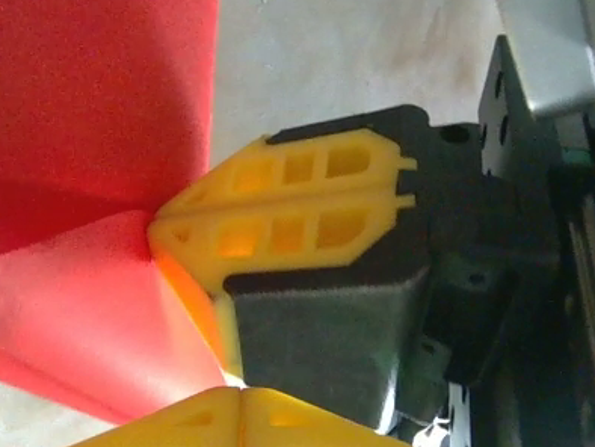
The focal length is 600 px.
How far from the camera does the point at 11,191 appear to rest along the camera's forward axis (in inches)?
4.45

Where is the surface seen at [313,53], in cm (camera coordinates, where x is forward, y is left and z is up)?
(17.7, -0.5, 5.1)

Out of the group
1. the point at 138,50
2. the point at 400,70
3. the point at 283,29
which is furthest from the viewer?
the point at 400,70

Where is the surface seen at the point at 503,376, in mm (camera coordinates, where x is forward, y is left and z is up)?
(118, -39, -29)

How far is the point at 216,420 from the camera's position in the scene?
0.079 m

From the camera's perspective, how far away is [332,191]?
12.5 cm

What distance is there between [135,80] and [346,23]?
8.3 cm

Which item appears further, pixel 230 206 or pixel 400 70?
pixel 400 70

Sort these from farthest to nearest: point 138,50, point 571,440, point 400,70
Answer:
1. point 400,70
2. point 138,50
3. point 571,440

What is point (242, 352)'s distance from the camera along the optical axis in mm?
127

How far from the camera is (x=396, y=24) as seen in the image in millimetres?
210

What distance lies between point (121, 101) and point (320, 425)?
8.3 cm

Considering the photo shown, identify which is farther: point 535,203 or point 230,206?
point 230,206

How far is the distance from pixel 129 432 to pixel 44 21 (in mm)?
78

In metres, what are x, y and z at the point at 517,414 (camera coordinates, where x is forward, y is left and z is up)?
(0.110, -0.038, -0.034)

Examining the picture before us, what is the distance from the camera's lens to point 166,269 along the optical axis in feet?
0.455

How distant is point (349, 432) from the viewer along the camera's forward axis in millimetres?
77

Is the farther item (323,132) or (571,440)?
(323,132)

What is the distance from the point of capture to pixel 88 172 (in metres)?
0.126

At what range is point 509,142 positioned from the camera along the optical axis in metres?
0.123

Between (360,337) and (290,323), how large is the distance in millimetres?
13
